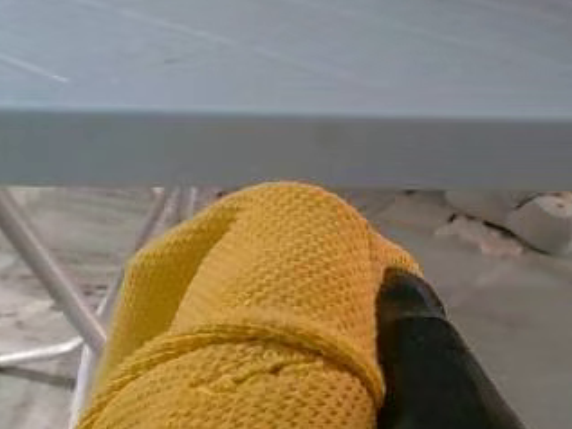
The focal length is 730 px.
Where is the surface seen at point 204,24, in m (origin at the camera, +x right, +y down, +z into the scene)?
(-0.055, -0.127, 0.502)

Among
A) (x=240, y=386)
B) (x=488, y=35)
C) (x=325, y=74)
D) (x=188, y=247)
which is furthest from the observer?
(x=488, y=35)

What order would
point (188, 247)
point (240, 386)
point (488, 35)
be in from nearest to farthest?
point (240, 386) → point (188, 247) → point (488, 35)

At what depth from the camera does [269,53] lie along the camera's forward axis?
1.504ft

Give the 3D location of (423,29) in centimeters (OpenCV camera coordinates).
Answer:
(9.7, -13.1, 53.2)

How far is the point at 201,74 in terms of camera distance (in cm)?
41.4

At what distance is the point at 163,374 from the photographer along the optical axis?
63 mm

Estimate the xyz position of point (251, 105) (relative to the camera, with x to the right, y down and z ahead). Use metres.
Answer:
(-0.018, -0.055, 0.379)

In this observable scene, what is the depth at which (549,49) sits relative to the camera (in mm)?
515

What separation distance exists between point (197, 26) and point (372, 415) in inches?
18.21

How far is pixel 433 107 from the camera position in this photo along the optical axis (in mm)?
397

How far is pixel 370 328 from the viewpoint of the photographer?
0.072 m

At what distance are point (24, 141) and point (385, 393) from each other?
0.337 meters

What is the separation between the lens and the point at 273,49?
0.466 metres

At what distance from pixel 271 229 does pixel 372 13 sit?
19.95 inches

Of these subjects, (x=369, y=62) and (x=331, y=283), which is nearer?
(x=331, y=283)

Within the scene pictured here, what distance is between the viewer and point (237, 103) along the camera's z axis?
38.0cm

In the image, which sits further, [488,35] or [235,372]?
[488,35]

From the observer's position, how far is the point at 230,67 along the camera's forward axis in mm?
430

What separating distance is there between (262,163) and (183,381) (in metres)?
0.326

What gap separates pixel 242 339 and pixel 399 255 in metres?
0.036

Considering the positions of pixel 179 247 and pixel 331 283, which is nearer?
pixel 331 283

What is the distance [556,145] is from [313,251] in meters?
0.358
